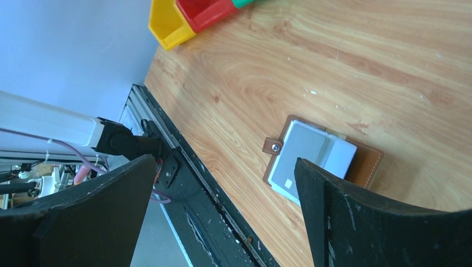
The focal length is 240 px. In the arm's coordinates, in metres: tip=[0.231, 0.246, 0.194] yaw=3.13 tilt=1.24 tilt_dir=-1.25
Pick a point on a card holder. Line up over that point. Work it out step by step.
Card holder: at (369, 156)
Going straight down, the gripper lands at: (339, 173)
Offset right in the picture ≈ 0.047 m
Offset up in the picture ≈ 0.011 m
Picture right, in the arm's axes = (cos(yaw), sin(yaw)) = (cos(3.13), sin(3.13)) = (-1.000, 0.012)
Picture up, in the arm's axes = (-sin(yaw), cos(yaw)) = (-0.012, -1.000)
Move = offset right × picture right + offset up × picture up = 0.047 × (-1.000, 0.012) + 0.011 × (-0.012, -1.000) = (-0.047, -0.010) m
Target = tip + move = (0.231, 0.246) + (-0.047, -0.010) = (0.184, 0.236) m
Length of the move = √((-0.047)² + (-0.010)²) = 0.048 m
Lined up before the move (within 0.02 m)? 0.048 ≥ 0.02, so no
